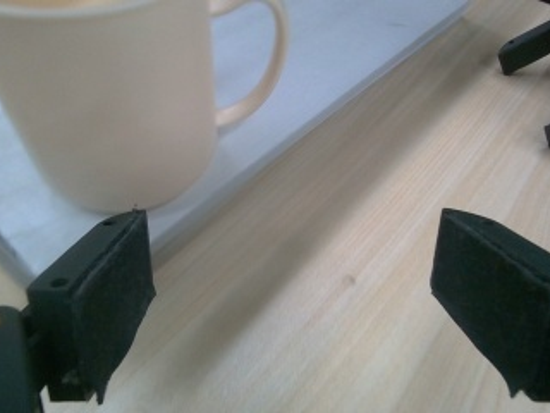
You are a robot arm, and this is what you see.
Q1. Is the distance from the camera to pixel (83, 214) greater than the distance to pixel (165, 18)? Answer yes or no.
A1. yes

Q2. I'd like the distance from the camera to pixel (504, 135).
A2. The camera is 25.4 centimetres from pixel (504, 135).

Q3. Estimate the camera's range to pixel (246, 172).
A3. Around 19.6 centimetres.

Q4. Which has the larger depth value, pixel (542, 245) or pixel (341, 104)?
A4. Pixel (341, 104) is farther.

Q5. how far apart pixel (83, 214) and pixel (504, 135)
A5. 26.1 centimetres

